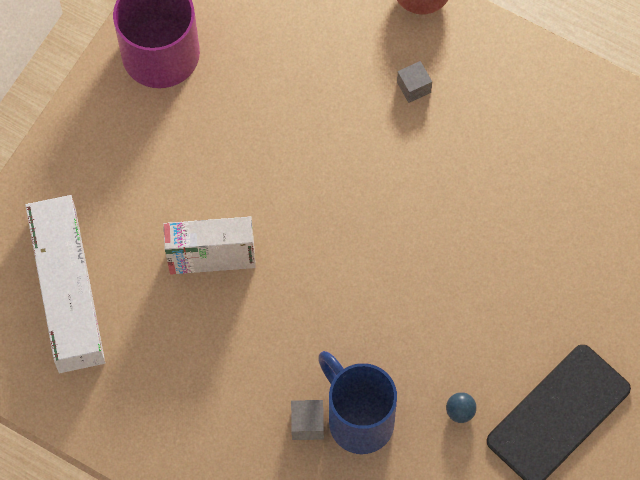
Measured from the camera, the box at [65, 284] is 2.07 m away.
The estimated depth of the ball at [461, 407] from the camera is 2.03 m.
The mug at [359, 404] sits 2.06 m from the camera.
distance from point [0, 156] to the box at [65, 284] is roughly 0.88 m
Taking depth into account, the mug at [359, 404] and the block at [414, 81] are 0.36 m apart.
